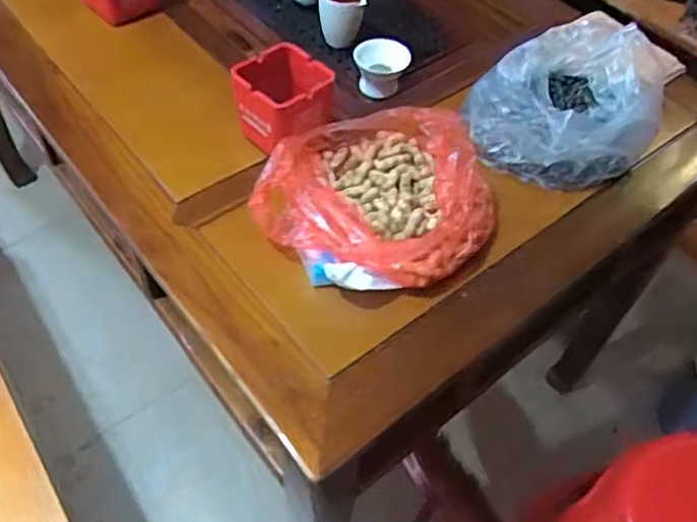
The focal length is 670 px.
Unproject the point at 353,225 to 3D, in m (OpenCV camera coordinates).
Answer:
(0.005, -0.039, 0.742)

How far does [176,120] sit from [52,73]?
0.571 ft

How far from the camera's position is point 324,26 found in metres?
1.04

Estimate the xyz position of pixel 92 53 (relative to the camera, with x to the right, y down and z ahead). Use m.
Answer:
(-0.367, -0.299, 0.957)

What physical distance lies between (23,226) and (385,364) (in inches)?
60.16

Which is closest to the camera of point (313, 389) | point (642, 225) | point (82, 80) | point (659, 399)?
point (313, 389)

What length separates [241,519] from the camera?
132.1 cm

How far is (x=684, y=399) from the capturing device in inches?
57.10

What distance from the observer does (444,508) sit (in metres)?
1.31

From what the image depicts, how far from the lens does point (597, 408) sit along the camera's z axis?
154.4 centimetres

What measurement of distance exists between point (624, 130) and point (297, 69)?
415 millimetres

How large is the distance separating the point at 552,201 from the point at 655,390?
2.939 ft

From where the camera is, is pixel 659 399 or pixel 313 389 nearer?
pixel 313 389

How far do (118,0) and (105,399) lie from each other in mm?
885

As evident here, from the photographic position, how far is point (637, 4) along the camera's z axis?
5.813 feet

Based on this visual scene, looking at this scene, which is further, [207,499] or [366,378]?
[207,499]

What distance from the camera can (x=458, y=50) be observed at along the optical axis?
105.8cm

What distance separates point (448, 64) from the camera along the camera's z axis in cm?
102.2

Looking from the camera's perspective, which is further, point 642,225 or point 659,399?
point 659,399

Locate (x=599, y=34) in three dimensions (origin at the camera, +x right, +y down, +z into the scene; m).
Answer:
(0.332, -0.300, 0.879)

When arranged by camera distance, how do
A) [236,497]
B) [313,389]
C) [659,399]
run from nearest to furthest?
[313,389] → [236,497] → [659,399]

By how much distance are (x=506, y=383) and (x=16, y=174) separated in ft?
4.79

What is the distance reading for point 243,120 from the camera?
0.81m
